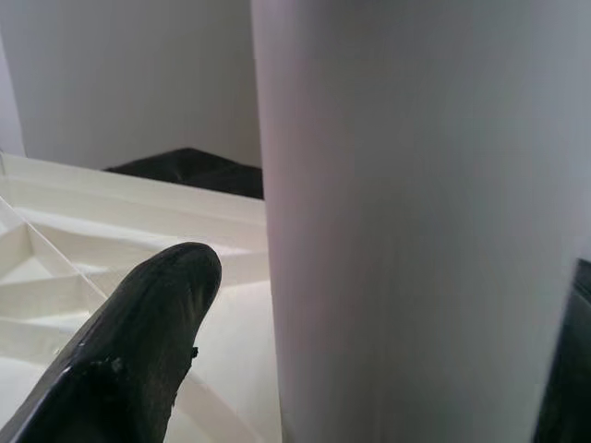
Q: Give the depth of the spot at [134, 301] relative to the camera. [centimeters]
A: 6.6 centimeters
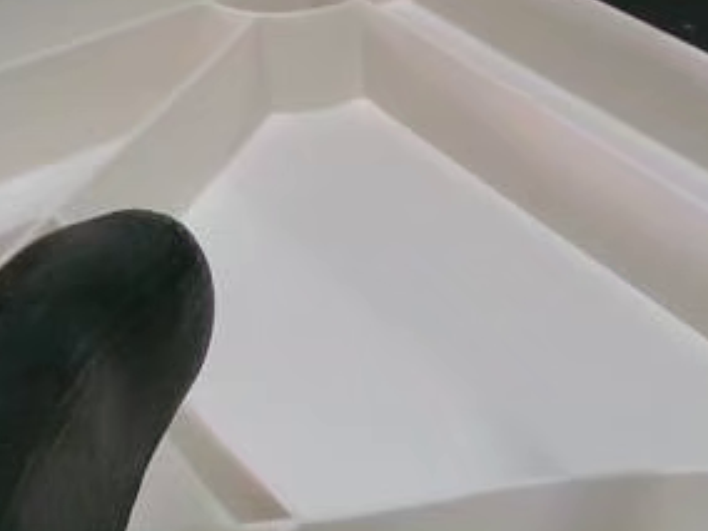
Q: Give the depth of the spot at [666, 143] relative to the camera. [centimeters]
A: 25.6 centimeters
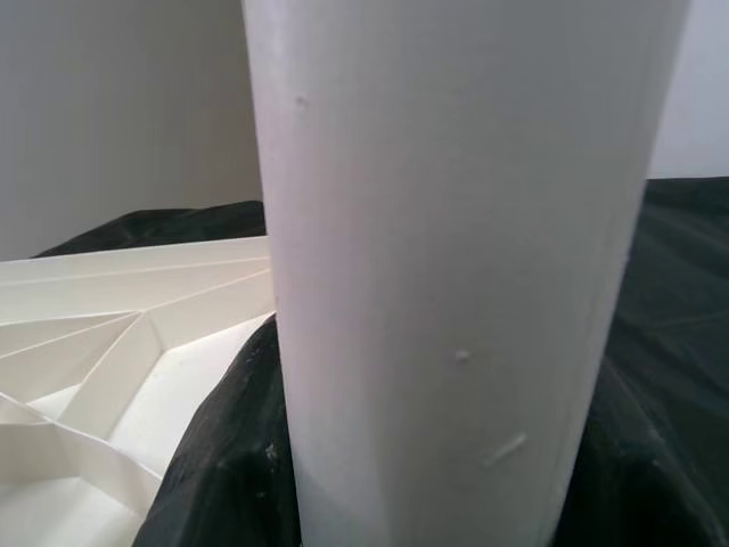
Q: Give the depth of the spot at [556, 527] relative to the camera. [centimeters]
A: 6.1 centimeters
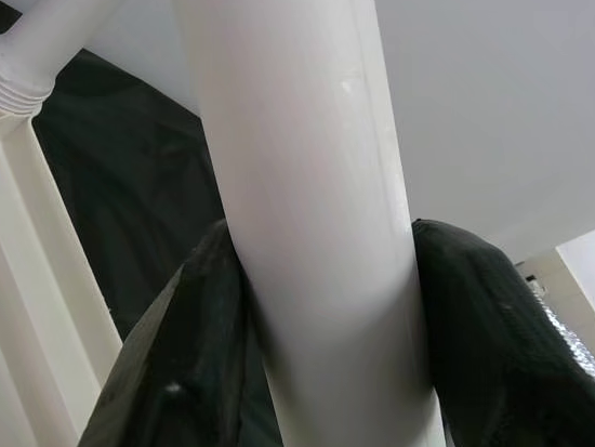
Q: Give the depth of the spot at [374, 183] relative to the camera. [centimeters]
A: 7.3 centimeters
